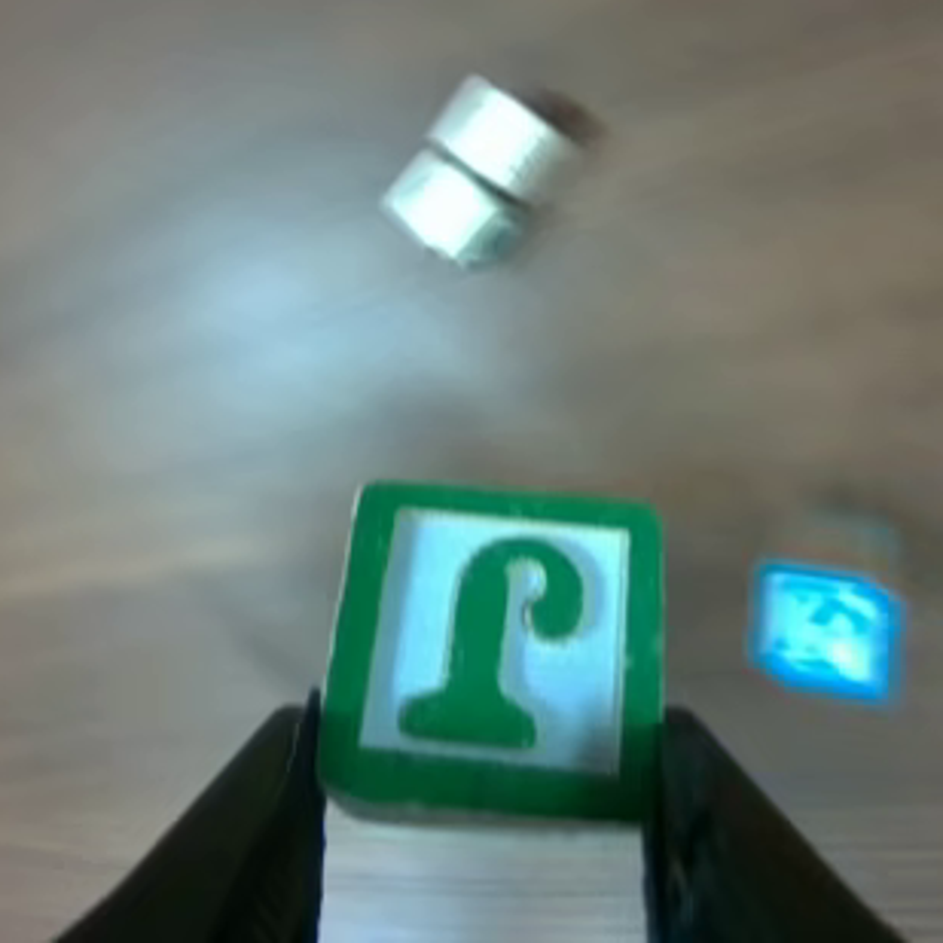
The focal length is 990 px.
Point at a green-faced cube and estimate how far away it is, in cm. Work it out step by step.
Pixel: (492, 666)
Edges: (485, 814), (506, 492)
Size in pixels = √((506 - 485)² + (814 - 492)²) = 323 px
Actual size ≈ 3.1 cm
Distance from the camera = focal length × actual size / size in pixels = 990 × 3.1 / 323 = 9.5 cm
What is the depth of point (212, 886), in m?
0.061
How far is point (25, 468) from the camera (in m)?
0.537
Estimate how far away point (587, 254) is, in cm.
40.9
